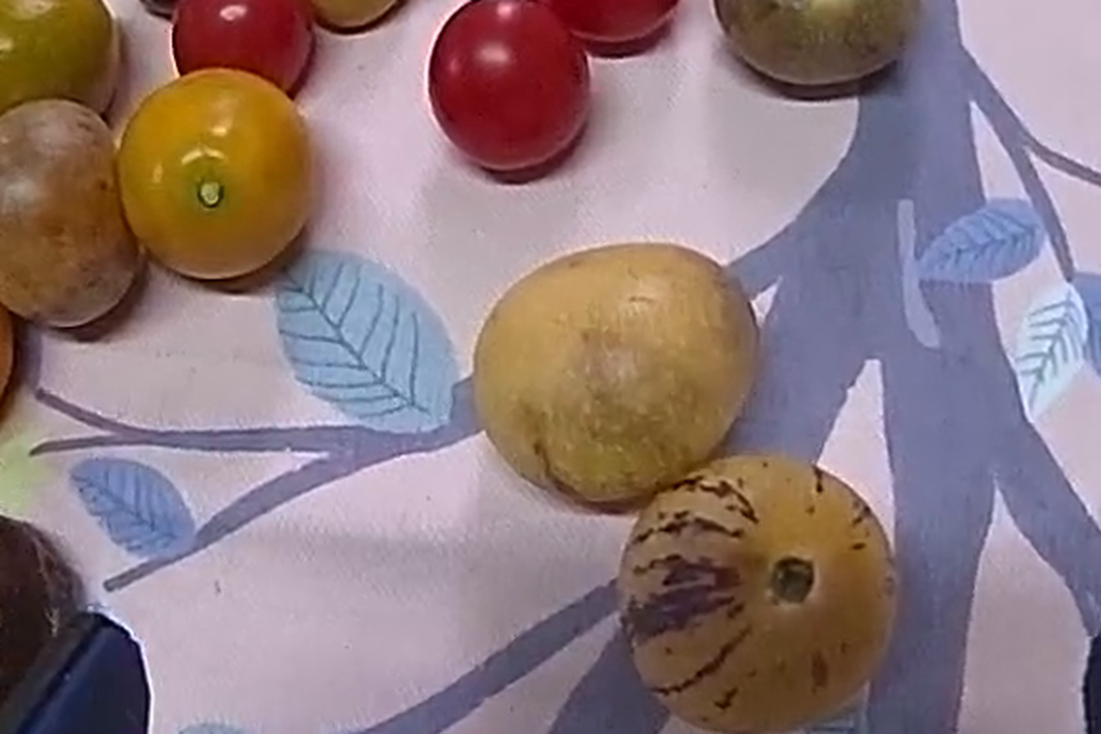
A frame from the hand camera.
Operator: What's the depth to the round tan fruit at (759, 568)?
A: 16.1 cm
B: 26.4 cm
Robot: A: 16.1 cm
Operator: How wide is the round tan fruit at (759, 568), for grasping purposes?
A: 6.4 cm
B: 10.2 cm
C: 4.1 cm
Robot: C: 4.1 cm
